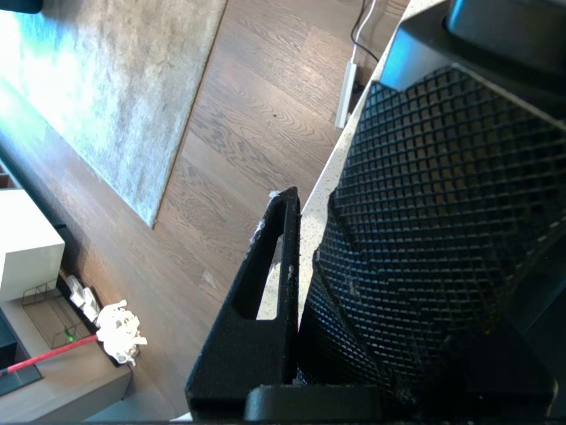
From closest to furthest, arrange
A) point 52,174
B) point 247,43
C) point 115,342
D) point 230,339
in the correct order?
1. point 230,339
2. point 247,43
3. point 115,342
4. point 52,174

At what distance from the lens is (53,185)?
277.3cm

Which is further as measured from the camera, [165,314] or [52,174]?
[52,174]

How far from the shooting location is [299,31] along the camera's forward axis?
141.9 cm

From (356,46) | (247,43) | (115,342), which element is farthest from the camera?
(115,342)

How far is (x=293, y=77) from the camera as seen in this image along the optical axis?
4.800 ft

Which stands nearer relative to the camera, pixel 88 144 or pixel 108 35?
pixel 108 35

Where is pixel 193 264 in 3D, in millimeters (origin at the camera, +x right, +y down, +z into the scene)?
(-459, 265, 1974)

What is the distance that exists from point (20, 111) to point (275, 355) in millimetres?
3505

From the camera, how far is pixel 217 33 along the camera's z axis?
1664 millimetres

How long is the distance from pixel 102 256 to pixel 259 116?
1565 millimetres

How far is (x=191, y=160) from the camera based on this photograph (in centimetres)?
187.5

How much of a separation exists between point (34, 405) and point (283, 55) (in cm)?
219.7

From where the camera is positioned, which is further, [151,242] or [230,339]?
[151,242]

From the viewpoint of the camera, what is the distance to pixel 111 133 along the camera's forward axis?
2.263 meters

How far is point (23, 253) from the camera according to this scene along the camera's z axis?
2445 millimetres

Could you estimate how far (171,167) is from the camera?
6.472 feet

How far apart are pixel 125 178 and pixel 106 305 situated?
3.006 ft

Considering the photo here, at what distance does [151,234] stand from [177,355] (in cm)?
69.9

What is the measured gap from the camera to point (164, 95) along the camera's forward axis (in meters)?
1.936

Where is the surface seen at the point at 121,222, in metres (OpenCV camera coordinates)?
(-0.961, 0.062, 2.322)

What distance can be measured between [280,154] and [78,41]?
1625 millimetres

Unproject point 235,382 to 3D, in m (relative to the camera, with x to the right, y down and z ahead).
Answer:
(-0.009, 0.033, 0.073)
